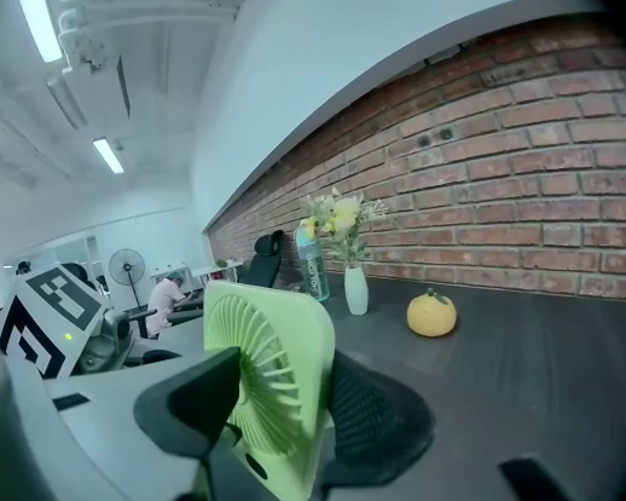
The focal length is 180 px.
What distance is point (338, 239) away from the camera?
0.456 m

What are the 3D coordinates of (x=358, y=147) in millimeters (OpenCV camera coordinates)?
(184, -400, 670)

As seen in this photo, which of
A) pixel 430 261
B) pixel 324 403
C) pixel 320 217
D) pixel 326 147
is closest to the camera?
pixel 324 403

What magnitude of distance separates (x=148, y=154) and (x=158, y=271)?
8.246ft

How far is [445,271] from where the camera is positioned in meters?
0.533

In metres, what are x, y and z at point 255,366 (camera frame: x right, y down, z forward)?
(-0.031, 0.066, 0.089)

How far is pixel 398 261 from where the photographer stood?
65.8 cm

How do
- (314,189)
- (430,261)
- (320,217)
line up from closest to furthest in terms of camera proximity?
(320,217) < (430,261) < (314,189)

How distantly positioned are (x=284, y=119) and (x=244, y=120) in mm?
497

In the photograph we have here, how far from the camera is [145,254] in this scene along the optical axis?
299.6cm

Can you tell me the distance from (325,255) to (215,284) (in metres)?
0.843

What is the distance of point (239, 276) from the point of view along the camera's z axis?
2.013 m

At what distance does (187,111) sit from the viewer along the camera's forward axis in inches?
79.01

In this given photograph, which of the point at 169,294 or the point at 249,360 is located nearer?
the point at 249,360

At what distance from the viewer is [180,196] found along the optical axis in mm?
3505

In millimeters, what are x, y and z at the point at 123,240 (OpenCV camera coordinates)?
(-4019, -291, 2705)

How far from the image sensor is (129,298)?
2703mm

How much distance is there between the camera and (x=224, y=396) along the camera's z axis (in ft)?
0.218

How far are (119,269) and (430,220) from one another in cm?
493.0

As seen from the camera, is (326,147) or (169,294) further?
(169,294)

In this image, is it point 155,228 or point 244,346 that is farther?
point 155,228

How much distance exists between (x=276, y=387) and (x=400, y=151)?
696 millimetres

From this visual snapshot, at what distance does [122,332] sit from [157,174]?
16.079 ft
